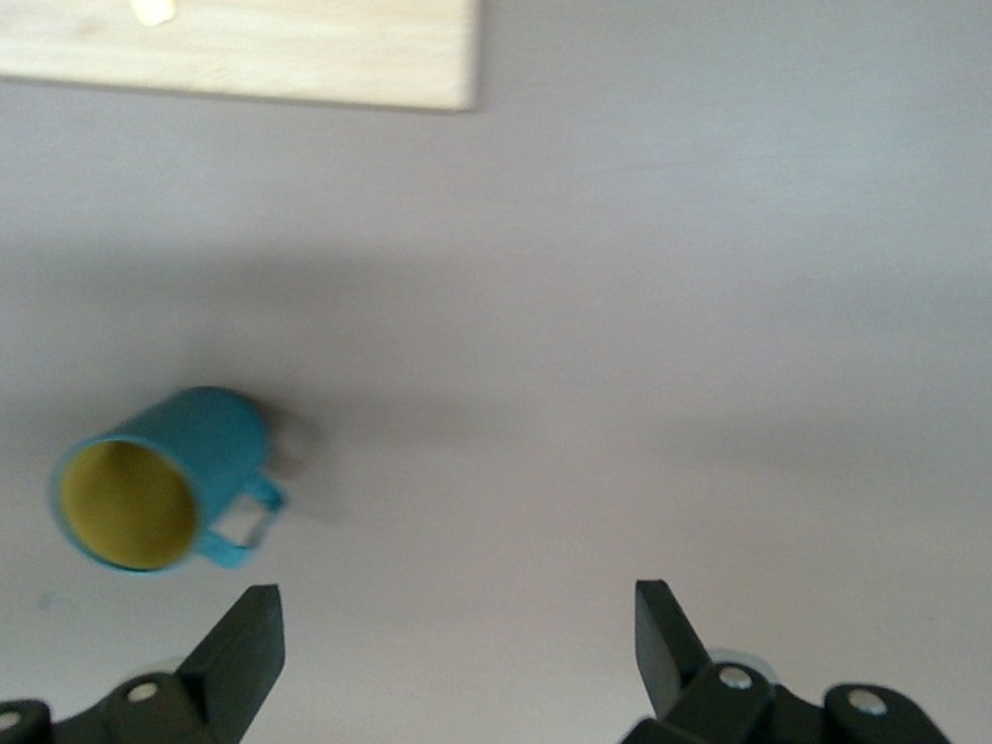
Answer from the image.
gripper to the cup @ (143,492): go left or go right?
left
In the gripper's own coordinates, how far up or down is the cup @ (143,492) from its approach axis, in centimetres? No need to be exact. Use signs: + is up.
-3
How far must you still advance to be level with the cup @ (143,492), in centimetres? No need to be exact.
19
